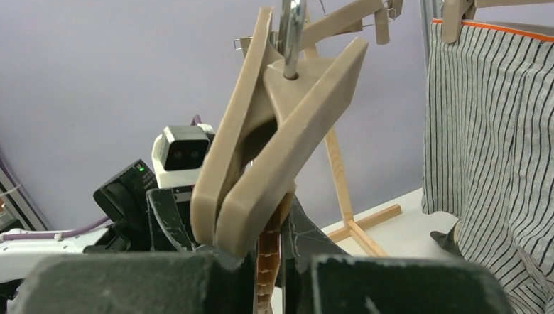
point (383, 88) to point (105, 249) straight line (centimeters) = 70
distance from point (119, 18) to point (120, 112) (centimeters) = 19
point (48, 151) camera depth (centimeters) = 65
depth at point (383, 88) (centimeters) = 79
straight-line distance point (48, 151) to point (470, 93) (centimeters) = 77
